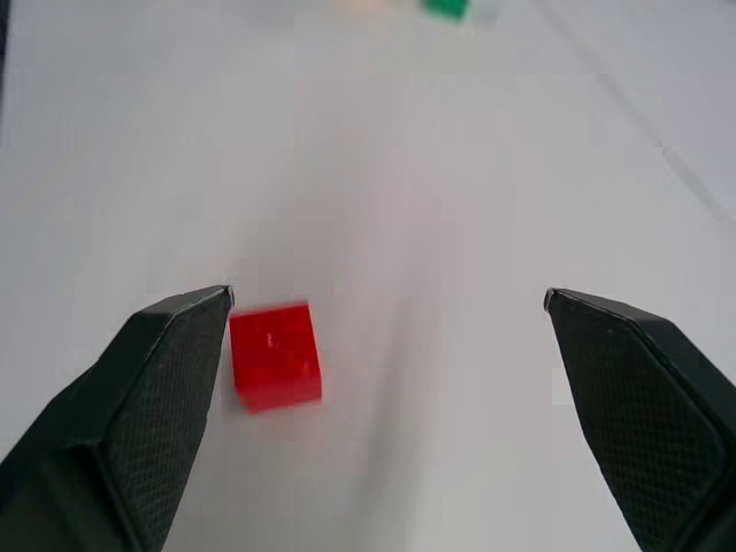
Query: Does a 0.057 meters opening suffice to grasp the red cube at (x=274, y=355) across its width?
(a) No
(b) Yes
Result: b
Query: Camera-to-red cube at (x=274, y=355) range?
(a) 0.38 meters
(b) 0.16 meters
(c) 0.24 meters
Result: b
